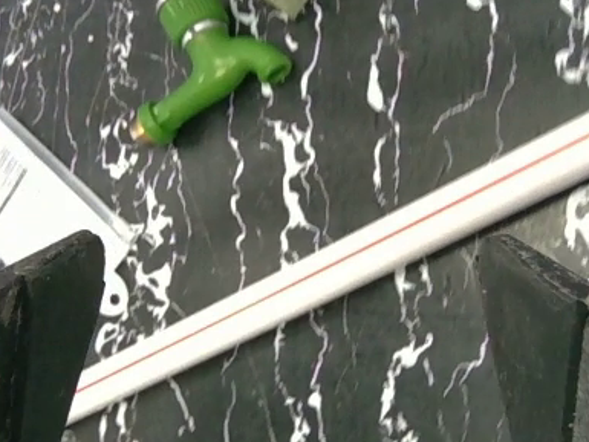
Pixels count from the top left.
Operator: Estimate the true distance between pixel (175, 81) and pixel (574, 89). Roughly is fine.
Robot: 24 cm
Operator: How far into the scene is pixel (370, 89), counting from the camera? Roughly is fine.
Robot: 36 cm
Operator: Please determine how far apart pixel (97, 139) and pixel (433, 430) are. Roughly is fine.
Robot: 28 cm
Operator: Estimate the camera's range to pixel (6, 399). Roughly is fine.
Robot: 11 cm
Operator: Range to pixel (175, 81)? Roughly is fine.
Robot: 42 cm
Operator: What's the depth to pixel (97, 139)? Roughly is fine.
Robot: 45 cm
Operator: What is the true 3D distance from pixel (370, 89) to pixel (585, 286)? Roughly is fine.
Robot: 26 cm
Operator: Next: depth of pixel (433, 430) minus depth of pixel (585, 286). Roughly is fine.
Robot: 21 cm
